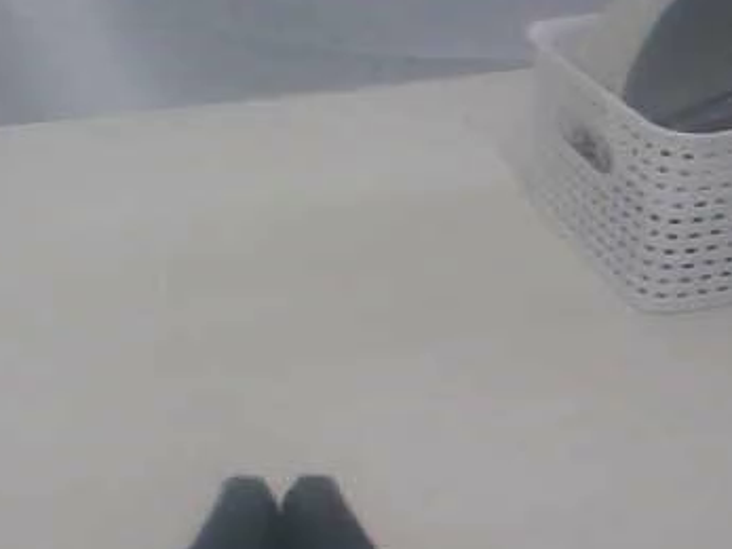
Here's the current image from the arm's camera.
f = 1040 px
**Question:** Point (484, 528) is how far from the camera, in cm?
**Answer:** Roughly 36.1 centimetres

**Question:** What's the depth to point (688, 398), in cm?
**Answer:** Roughly 42.0 centimetres

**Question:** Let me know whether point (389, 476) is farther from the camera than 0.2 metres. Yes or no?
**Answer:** Yes

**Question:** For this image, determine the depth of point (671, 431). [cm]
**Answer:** Roughly 40.3 centimetres

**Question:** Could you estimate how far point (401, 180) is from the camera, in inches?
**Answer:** Roughly 22.8 inches

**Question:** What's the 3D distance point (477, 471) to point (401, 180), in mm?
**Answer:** Roughly 232 millimetres

